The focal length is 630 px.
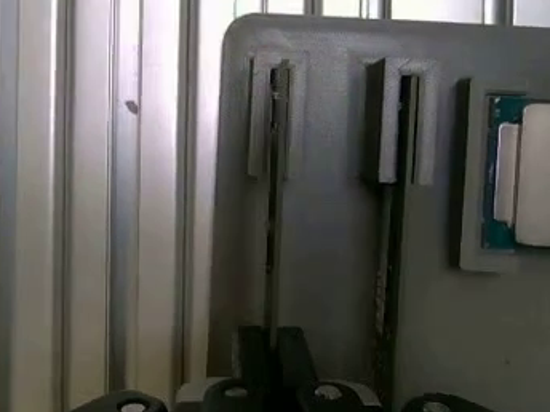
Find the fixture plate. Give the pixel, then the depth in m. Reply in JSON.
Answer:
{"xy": [331, 257], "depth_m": 0.202}

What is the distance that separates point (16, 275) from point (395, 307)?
0.395 ft

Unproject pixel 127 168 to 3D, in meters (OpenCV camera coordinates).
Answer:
(-0.049, -0.012, 0.203)

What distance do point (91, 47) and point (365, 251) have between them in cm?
10.9

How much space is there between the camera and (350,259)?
202mm

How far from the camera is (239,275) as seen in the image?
203mm

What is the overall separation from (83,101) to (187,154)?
0.04m

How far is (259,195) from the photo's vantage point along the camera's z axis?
20.0cm

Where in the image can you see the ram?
(272,229)

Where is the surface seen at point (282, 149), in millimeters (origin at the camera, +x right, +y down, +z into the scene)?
(2, -16, 175)

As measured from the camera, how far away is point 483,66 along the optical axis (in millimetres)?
198

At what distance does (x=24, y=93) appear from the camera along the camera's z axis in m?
0.20

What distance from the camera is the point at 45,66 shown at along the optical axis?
0.639 feet

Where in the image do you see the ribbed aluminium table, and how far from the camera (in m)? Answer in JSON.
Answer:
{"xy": [58, 165], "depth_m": 0.199}

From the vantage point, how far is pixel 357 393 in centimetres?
11.4

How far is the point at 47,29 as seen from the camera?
7.62 inches

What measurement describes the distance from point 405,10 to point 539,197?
0.231 feet
